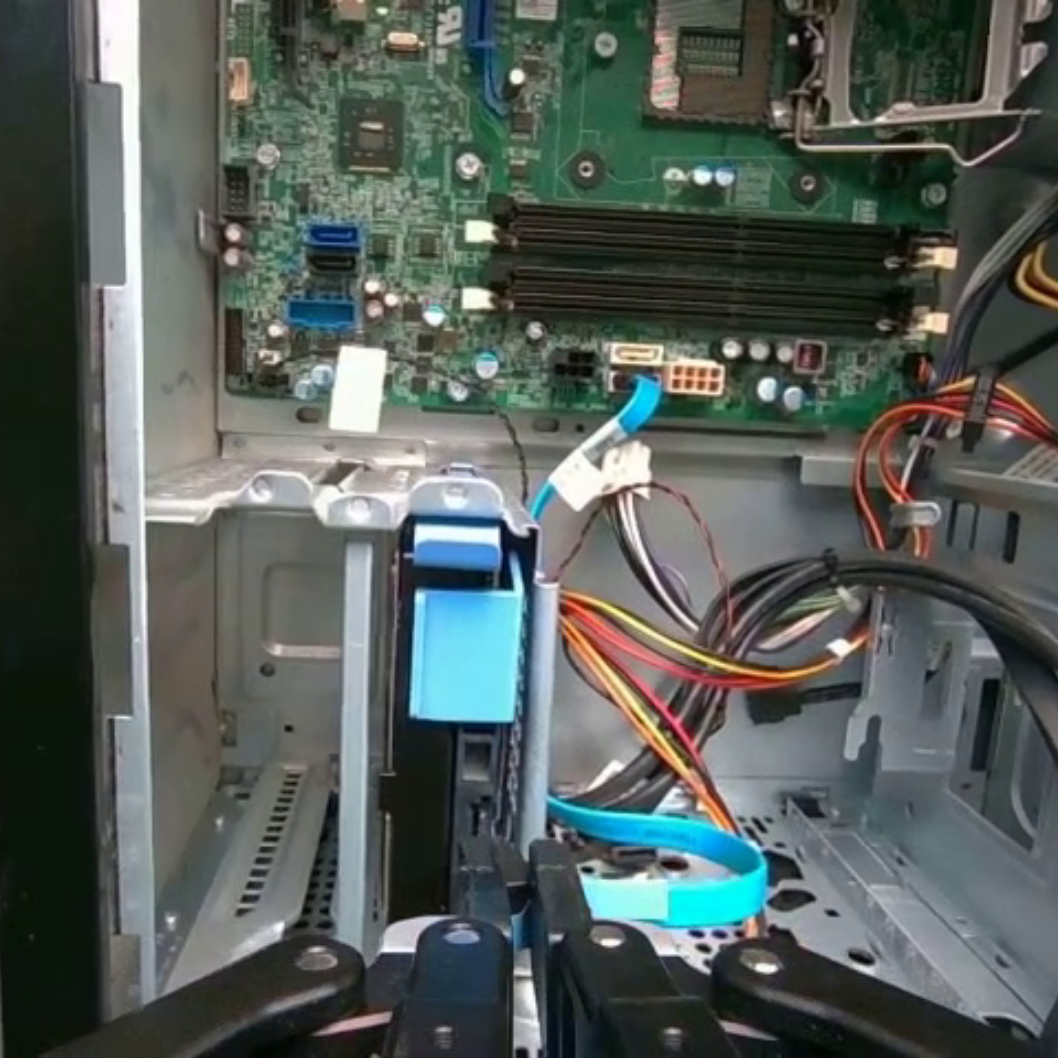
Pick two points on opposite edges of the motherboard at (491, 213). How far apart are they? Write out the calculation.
Real size: about 24.2 cm
Endpoints: (221, 213), (944, 213)
Size in pixels = 944 - 221 = 723 px
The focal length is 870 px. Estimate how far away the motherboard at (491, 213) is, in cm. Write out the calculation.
Distance = focal length * real size / size in pixels = 870 * 24.2 / 723 = 29.1 cm
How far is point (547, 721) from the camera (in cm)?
18.3
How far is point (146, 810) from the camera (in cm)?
16.3
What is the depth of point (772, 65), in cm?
28.4
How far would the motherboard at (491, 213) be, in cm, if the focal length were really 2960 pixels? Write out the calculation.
Distance = focal length * real size / size in pixels = 2960 * 24.2 / 723 = 99.1 cm
